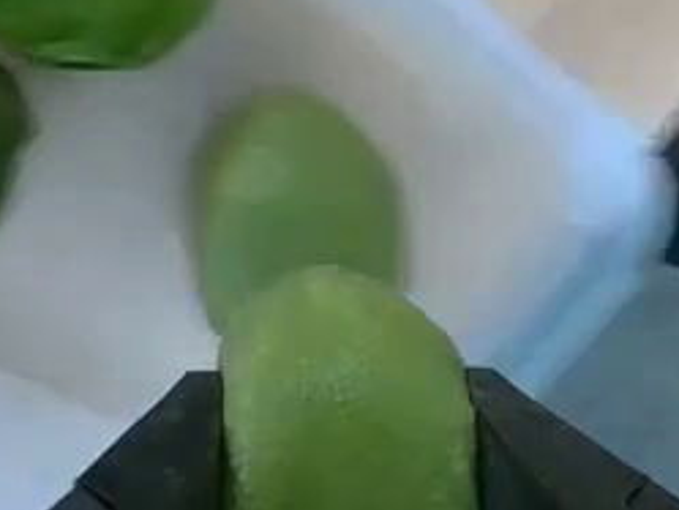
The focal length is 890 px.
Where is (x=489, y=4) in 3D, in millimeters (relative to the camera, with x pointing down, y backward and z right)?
(-59, -212, 35)

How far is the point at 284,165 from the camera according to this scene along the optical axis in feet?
0.552

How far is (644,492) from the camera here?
0.248ft

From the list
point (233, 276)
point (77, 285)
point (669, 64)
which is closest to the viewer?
point (233, 276)

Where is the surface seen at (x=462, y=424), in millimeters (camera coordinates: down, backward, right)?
(17, -93, 12)

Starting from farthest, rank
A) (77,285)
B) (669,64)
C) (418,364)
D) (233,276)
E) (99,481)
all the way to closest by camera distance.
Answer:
(669,64)
(77,285)
(233,276)
(418,364)
(99,481)

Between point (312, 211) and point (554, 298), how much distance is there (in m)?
0.112

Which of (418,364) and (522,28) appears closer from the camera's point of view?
(418,364)

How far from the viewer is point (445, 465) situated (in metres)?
0.089

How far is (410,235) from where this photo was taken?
0.231 metres

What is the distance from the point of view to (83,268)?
20.1 centimetres

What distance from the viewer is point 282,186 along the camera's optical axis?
0.168 m

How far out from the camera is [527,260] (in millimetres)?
248

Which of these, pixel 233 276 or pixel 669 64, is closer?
pixel 233 276

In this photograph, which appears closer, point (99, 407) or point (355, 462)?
point (355, 462)

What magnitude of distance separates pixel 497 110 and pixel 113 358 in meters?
0.113

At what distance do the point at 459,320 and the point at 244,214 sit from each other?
9.9 centimetres

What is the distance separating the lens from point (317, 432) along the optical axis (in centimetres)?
8.7

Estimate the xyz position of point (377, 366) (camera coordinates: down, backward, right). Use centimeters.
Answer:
(1.1, -9.1, 0.4)

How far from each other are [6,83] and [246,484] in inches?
4.09

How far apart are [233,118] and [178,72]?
0.056ft

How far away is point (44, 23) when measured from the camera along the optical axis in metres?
0.140
